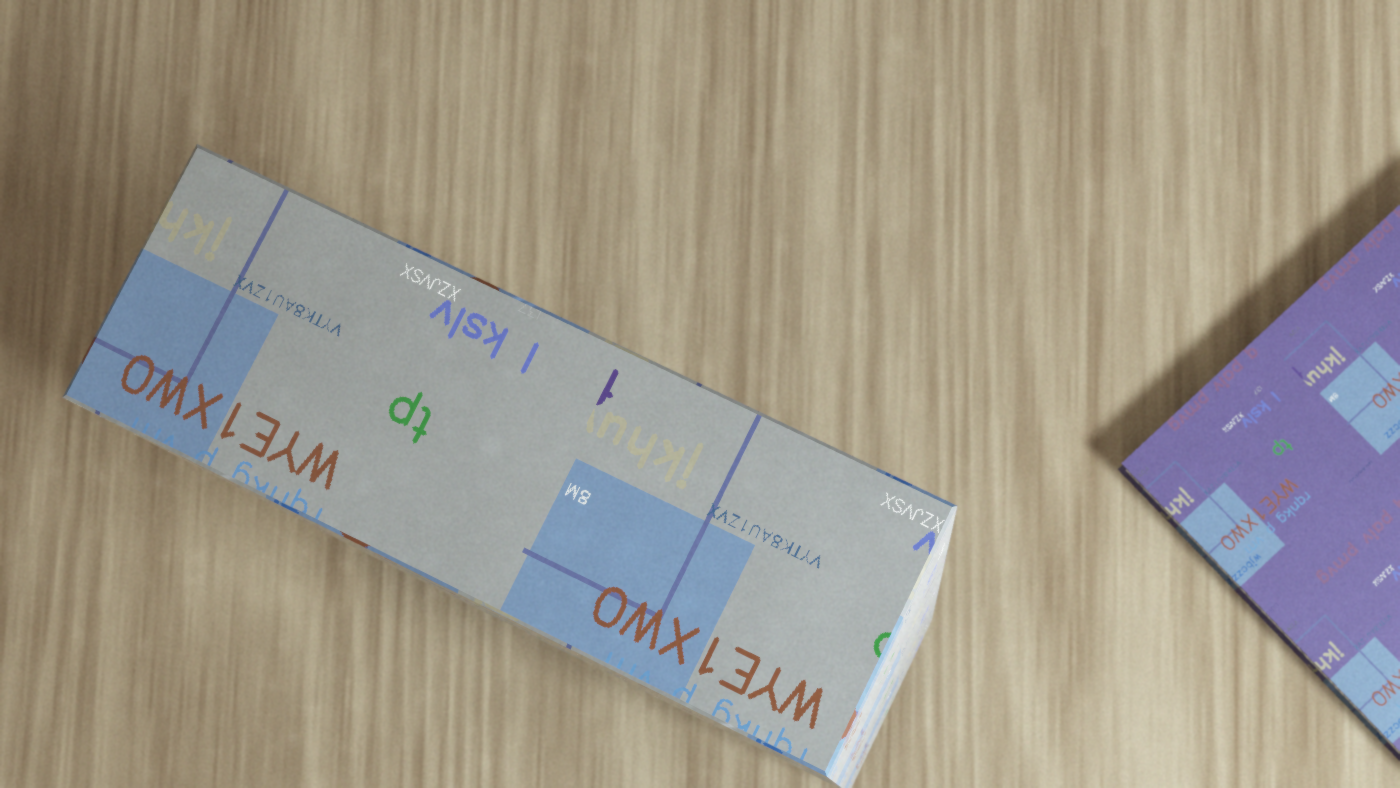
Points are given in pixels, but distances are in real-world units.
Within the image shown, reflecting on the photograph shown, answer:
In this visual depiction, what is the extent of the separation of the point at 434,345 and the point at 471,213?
0.32 m

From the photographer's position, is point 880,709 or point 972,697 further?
point 972,697

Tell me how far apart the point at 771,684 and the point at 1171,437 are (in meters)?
0.32

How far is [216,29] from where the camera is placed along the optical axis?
86.7 cm

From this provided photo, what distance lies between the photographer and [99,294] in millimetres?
854

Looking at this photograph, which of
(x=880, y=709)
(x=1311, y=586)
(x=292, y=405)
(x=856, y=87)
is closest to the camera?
(x=292, y=405)

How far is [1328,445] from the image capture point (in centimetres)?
80.1

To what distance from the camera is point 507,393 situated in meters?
0.53

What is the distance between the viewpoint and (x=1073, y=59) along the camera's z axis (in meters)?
0.84

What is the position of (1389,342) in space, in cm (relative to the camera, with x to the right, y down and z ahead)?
(22.0, -1.6, 80.5)

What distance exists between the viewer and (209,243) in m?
0.54

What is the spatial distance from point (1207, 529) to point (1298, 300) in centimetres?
8.0

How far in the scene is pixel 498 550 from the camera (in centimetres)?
52.4

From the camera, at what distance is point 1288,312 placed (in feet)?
2.65

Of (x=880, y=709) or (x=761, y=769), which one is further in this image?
(x=761, y=769)

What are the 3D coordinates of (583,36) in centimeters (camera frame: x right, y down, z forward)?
(-4.0, -12.1, 85.7)

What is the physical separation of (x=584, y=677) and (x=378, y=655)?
6.8cm
